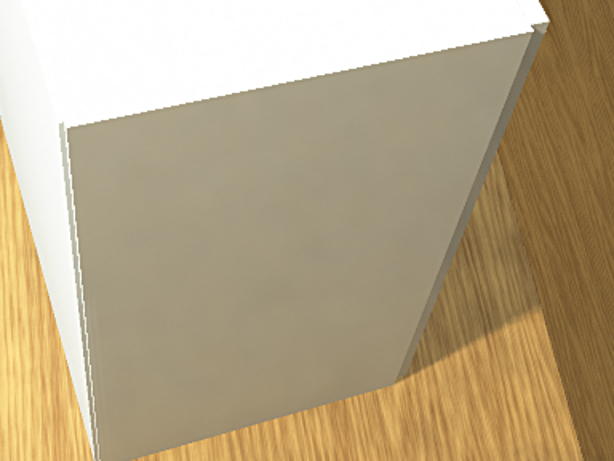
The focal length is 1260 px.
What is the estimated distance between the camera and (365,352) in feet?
3.782

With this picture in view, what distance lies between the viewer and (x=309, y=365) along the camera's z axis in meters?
1.134

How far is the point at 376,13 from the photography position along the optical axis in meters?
0.782

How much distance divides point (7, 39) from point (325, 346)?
37.5 cm

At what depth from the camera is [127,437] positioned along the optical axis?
113.4cm

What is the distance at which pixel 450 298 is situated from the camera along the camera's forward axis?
4.290ft

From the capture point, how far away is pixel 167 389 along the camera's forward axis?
1.073 meters

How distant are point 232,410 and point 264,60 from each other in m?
0.490

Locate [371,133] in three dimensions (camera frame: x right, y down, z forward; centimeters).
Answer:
(4.3, -6.3, 82.9)

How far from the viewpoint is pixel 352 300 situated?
1.044m

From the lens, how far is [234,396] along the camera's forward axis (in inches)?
44.69

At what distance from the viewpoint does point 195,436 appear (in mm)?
1187

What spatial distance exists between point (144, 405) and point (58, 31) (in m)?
0.430

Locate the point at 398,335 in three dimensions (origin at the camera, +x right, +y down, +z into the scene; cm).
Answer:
(8.3, 9.5, 114.4)

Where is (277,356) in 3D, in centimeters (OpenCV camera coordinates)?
(-2.5, 10.8, 109.1)
